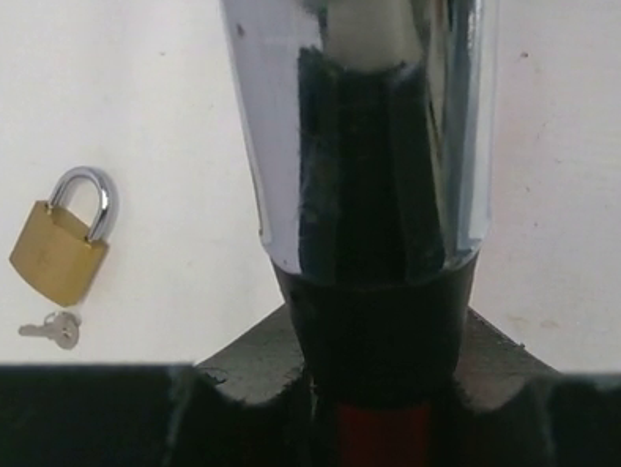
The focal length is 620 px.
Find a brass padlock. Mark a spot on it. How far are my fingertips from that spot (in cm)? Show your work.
Where the fingertips would meet: pixel (382, 264), depth ≈ 14.9 cm
Brass padlock: pixel (57, 254), depth ≈ 32.8 cm
Forward = object depth - fingertip depth = 32.8 - 14.9 = 17.9 cm
Right of the fingertips ≈ -17.4 cm
Down from the fingertips ≈ 1.7 cm
Distance = √(forward² + right² + down²) = √(17.9² + (-17.4)² + 1.7²) = 25.0 cm
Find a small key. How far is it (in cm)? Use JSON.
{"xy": [60, 325], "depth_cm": 34.6}
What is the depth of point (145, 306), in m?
0.329
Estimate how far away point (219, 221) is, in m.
0.314
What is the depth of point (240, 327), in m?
0.310
